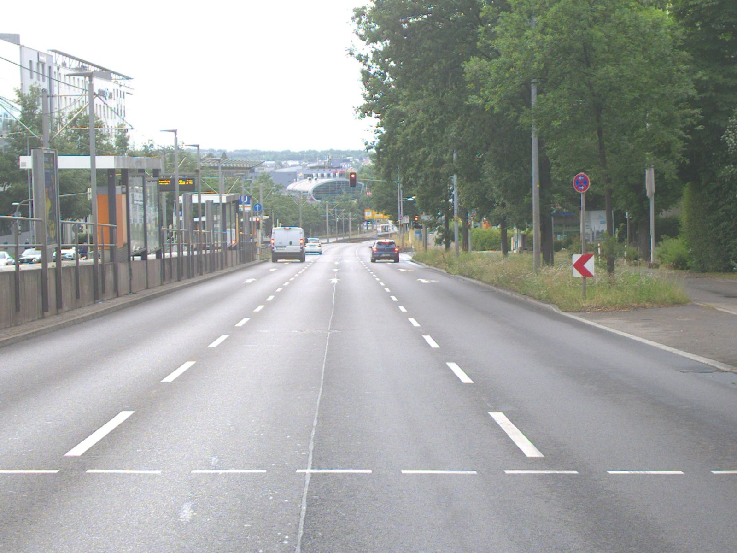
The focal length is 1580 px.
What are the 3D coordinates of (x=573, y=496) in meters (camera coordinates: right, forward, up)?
(1.27, 9.82, -1.35)

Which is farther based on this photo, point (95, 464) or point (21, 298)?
point (21, 298)

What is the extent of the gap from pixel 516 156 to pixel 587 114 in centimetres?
952

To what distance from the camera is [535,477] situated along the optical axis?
10551 millimetres

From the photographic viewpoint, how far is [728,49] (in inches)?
1925

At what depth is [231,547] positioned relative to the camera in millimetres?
8077

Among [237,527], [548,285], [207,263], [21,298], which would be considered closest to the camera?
[237,527]

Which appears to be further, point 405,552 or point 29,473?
point 29,473

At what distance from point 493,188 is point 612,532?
1963 inches

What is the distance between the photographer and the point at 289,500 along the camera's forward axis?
376 inches

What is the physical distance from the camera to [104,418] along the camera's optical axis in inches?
546

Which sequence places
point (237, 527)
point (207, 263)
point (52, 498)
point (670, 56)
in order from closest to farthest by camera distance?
point (237, 527)
point (52, 498)
point (670, 56)
point (207, 263)

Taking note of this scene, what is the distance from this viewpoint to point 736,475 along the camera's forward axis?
420 inches

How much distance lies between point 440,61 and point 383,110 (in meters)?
35.2

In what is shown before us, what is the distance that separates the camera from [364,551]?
26.1 ft

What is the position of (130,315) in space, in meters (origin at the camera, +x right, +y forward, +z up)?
(-4.86, 32.14, -0.79)

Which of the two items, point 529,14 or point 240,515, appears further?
point 529,14

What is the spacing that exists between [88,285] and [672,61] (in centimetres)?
1413

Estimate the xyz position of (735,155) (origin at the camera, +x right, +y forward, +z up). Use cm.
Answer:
(1126, 4854, 369)

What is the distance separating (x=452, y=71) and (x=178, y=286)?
32.7 ft

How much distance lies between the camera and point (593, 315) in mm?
32281

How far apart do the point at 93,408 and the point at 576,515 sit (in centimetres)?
674

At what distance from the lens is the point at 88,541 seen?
8198 mm
